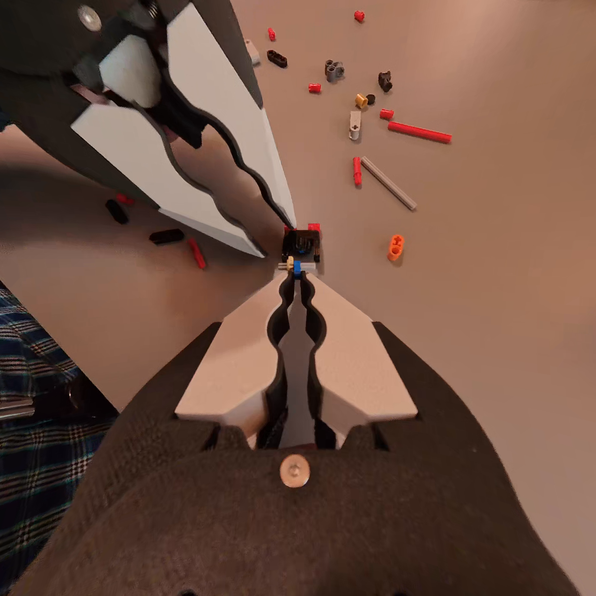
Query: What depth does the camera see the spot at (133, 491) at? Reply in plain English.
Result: In this image, the depth of the spot at (133, 491) is roughly 4.6 cm.
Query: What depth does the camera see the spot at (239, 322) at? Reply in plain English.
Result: In this image, the depth of the spot at (239, 322) is roughly 9.3 cm.
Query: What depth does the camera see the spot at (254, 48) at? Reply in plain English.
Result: In this image, the depth of the spot at (254, 48) is roughly 22.7 cm.
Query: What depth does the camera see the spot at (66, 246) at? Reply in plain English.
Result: In this image, the depth of the spot at (66, 246) is roughly 18.8 cm.
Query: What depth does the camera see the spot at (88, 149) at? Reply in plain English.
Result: In this image, the depth of the spot at (88, 149) is roughly 10.4 cm.
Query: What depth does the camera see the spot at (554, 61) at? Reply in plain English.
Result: In this image, the depth of the spot at (554, 61) is roughly 20.6 cm.
